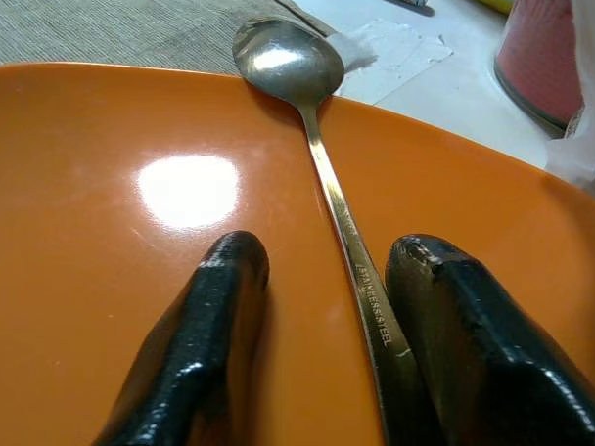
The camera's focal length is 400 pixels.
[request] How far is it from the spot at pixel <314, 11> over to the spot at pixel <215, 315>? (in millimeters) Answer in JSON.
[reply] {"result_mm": 192}
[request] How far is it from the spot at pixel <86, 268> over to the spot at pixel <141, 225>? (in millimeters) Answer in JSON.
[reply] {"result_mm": 18}
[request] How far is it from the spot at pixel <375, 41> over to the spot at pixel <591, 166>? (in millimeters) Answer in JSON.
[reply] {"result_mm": 121}
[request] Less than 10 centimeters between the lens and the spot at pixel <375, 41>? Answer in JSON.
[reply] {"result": false}
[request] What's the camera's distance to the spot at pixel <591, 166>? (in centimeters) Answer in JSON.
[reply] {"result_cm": 11.7}
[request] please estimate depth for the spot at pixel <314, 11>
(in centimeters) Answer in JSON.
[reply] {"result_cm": 20.6}
